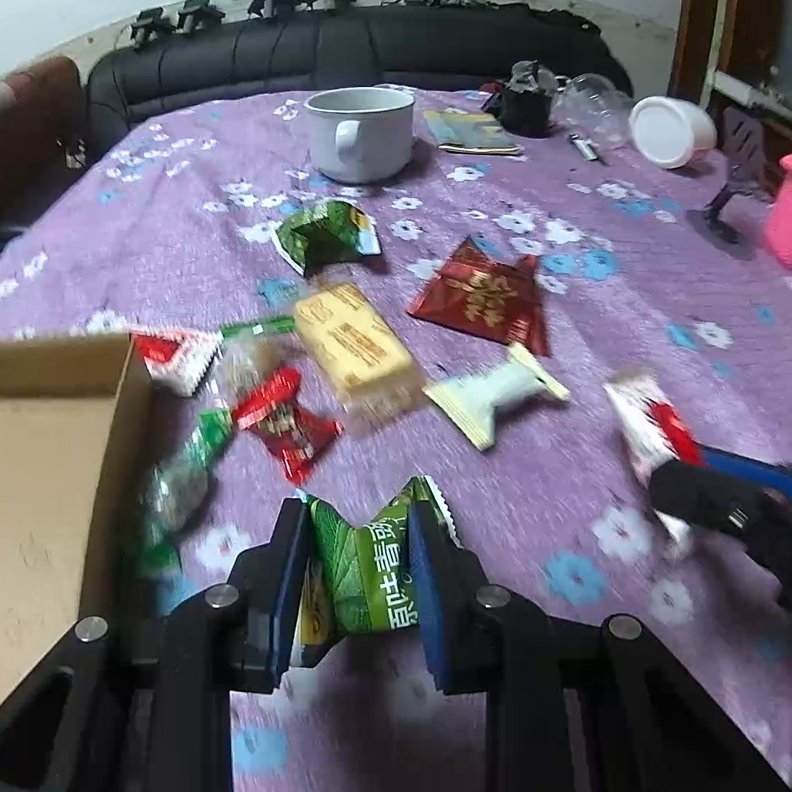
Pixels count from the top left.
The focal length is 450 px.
[request] Sorting by position in the frame with the lowest in the image listed first, which of the flat yellow rectangular biscuit pack or the glossy green packet at (363, 572) comes first?
[reply] The glossy green packet.
[request] Interpolating halfway from the dark red triangular pouch toward the flat yellow rectangular biscuit pack, is the new point to the right or left of where you started?
[reply] Left.
[request] Turning the photo upside down by flipping it top to bottom, on which side would the purple fleece cloth at (615, 356) appear, left or right?
[reply] Right.
[request] First claim: the glossy green packet at (363, 572) is not nearer the camera than the flat yellow rectangular biscuit pack. Second claim: the flat yellow rectangular biscuit pack is not nearer the camera than the glossy green packet at (363, 572). Which is accurate, the second claim or the first claim?
[reply] The second claim.
